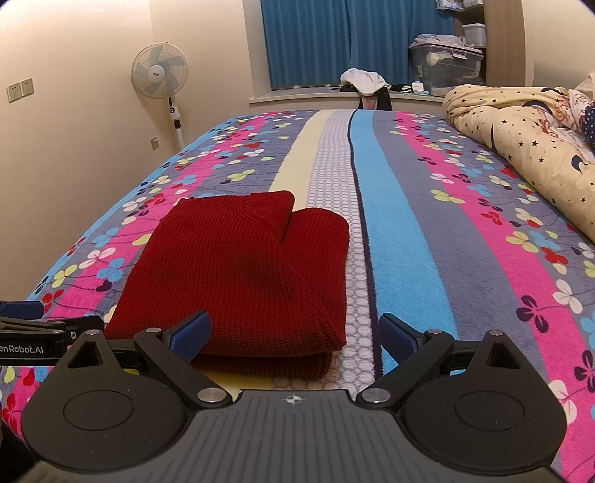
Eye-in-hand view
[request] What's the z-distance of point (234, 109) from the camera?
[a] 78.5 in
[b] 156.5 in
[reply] a
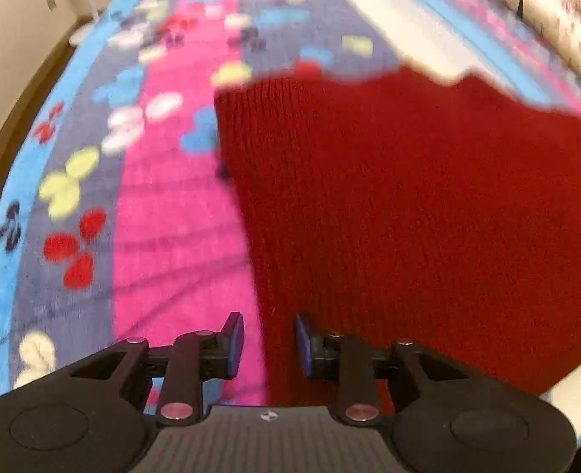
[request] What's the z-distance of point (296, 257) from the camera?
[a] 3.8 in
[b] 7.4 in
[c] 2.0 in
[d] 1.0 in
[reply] b
